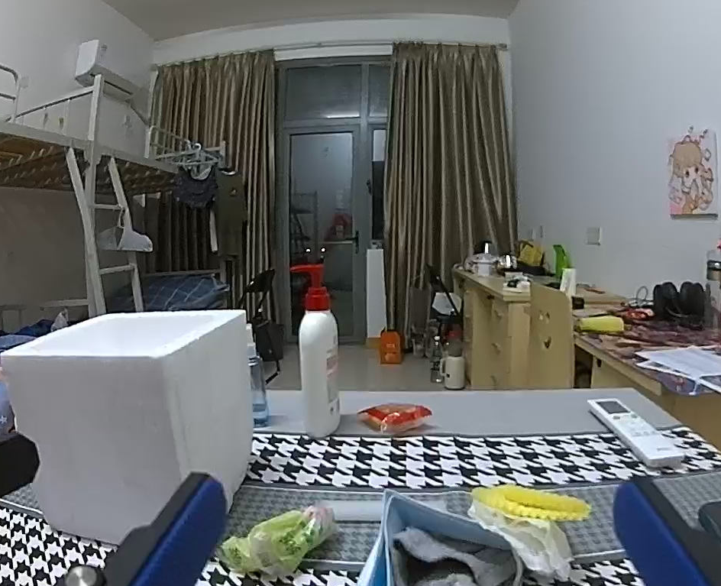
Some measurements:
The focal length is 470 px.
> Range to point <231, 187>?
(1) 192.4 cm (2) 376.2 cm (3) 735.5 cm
2
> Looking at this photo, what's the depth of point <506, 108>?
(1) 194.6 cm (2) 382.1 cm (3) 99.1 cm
2
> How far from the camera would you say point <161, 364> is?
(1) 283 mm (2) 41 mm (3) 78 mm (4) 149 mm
1
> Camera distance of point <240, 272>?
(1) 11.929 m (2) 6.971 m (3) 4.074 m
3
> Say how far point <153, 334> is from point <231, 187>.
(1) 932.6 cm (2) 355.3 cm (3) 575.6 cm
2
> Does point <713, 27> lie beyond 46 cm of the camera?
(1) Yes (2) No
1
